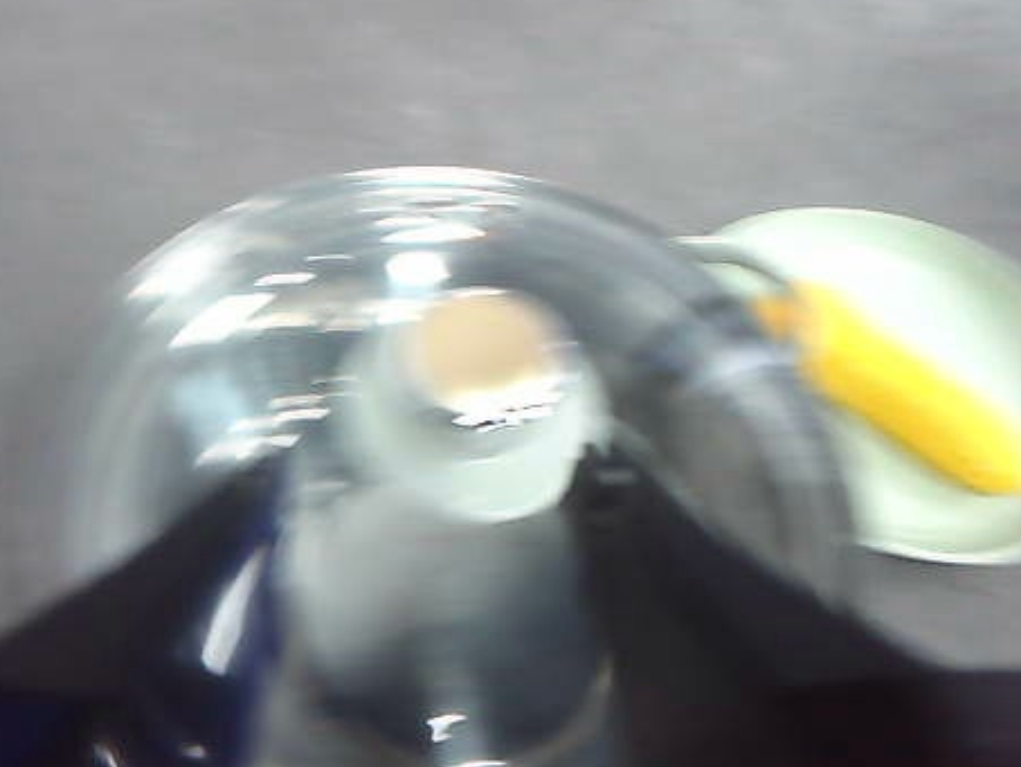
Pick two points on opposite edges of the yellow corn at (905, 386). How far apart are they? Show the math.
True size: about 3.8 cm
Opposite edges: (877, 427), (925, 360)
Size in the image = sqrt((925 - 877)^2 + (427 - 360)^2) = 82 px
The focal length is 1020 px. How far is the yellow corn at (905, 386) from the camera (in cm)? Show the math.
Distance = focal length * true size / size in the image = 1020 * 3.8 / 82 = 47.3 cm
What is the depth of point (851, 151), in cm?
60.7
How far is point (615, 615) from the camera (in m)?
0.112
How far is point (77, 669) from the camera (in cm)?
7.9
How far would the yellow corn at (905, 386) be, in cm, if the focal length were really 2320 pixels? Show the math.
Distance = focal length * true size / size in the image = 2320 * 3.8 / 82 = 107.5 cm
